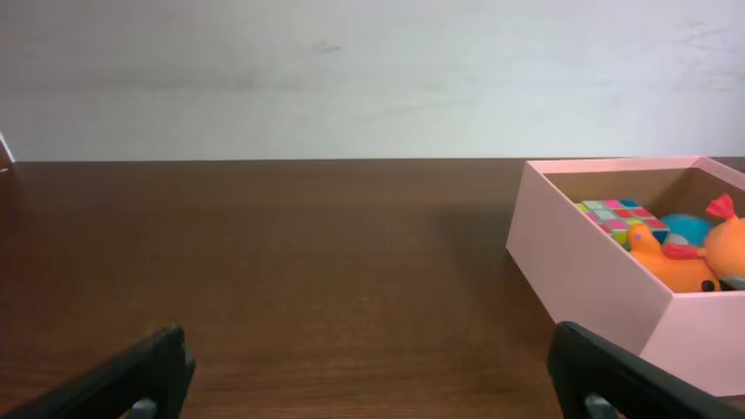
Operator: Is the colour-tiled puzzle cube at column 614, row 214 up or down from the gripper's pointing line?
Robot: Go down.
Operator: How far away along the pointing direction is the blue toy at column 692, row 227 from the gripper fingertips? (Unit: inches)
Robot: Approximately 9.2 inches.
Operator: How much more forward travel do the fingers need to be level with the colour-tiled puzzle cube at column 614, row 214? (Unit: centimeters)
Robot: About 25.6 centimeters along the axis.
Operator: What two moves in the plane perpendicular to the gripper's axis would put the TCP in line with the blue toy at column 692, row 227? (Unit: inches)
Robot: The in-plane displacement from the gripper axis to the blue toy at column 692, row 227 amounts to 11.6 inches to the right and 3.7 inches down.
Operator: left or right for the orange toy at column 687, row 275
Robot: That's right.
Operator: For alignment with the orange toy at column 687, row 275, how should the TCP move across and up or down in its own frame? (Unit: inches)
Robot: It's 9.5 inches to the right and 3.8 inches down.
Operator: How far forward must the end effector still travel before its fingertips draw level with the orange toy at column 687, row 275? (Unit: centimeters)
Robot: 16.5 centimeters from the fingertips.
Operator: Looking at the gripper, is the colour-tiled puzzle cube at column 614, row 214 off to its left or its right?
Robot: Confirmed: right.
